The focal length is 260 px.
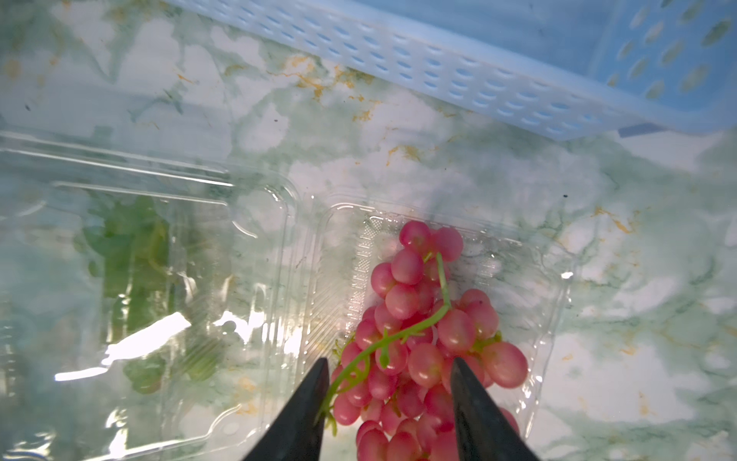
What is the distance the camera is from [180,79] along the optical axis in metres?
0.185

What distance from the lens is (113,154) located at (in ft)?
0.647

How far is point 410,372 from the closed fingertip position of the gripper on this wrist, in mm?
43

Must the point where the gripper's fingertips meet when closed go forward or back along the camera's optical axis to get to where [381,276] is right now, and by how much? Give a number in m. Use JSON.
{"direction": "forward", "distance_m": 0.055}

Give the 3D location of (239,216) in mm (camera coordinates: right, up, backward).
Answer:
(-108, 7, -192)

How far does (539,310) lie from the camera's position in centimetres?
17.8

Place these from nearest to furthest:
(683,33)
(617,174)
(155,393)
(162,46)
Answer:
(683,33)
(617,174)
(162,46)
(155,393)

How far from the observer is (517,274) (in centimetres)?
17.7

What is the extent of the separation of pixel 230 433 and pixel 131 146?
9.04 inches

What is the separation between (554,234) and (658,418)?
0.144m

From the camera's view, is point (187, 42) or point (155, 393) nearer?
point (187, 42)

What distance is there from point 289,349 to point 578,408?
21.6cm

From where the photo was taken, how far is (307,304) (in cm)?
19.5

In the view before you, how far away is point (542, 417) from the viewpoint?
187 millimetres

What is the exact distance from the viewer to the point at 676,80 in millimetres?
97

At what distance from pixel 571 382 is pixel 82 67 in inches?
16.43

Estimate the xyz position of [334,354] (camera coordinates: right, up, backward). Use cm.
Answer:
(-3.7, -9.2, -19.7)

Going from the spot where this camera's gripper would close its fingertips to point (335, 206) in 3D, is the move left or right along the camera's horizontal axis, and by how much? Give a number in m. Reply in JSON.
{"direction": "left", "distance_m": 0.034}

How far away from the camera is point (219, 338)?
8.12 inches

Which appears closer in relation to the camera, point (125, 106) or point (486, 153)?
point (486, 153)

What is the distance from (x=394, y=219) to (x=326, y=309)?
0.269 feet

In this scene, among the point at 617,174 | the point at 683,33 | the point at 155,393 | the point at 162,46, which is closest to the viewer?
the point at 683,33

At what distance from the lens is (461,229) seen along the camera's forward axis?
6.97 inches

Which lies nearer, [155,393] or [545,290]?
[545,290]

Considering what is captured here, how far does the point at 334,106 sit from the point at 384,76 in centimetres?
3.9

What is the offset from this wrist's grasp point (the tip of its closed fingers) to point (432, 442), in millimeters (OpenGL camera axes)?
(23, -45, -26)

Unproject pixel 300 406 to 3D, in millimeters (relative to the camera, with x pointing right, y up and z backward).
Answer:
(-24, -48, -73)
